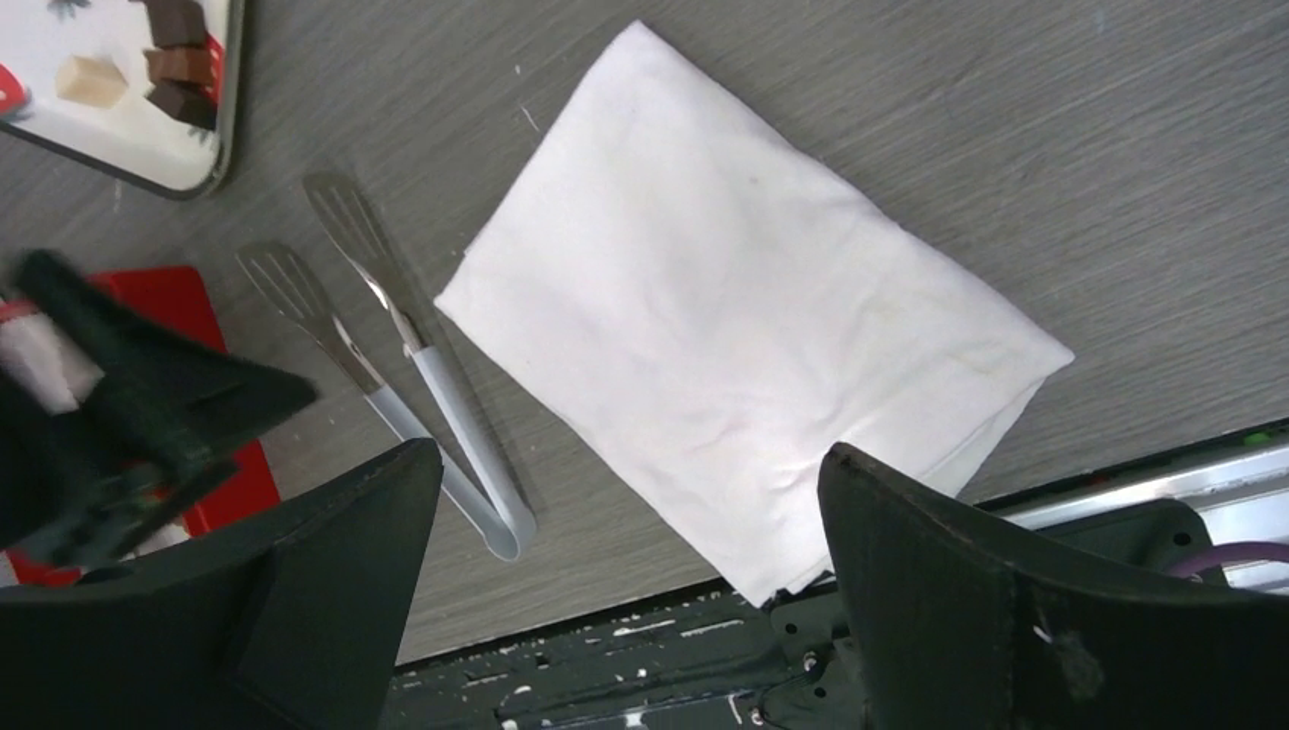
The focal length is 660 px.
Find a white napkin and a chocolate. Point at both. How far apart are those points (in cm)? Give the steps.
White napkin: pixel (690, 289), depth ≈ 31.1 cm
Chocolate: pixel (177, 98), depth ≈ 36.9 cm
Offset in the image plane ≈ 31.0 cm
Depth offset = 36.9 − 31.1 = 5.8 cm
Straight-line distance = √(offset in the image plane² + depth offset²) = √(31.0² + 5.8²) = 31.5 cm
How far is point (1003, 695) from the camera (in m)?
0.075
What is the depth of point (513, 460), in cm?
39.1
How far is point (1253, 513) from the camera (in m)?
0.281
